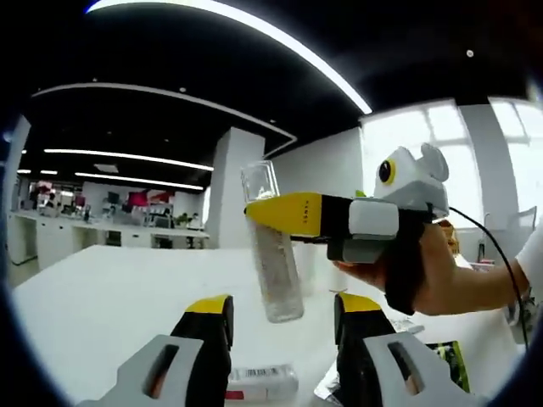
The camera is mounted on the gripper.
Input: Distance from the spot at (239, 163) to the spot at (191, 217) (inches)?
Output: Roughly 107.5 inches.
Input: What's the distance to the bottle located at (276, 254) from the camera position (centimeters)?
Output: Roughly 12.2 centimeters.
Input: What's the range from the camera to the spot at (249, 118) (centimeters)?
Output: Roughly 261.4 centimeters.
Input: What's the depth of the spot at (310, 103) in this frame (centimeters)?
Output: Roughly 233.9 centimeters.
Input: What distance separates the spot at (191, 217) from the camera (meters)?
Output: Roughly 4.679 meters.
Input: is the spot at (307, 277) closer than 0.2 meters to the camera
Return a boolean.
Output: False
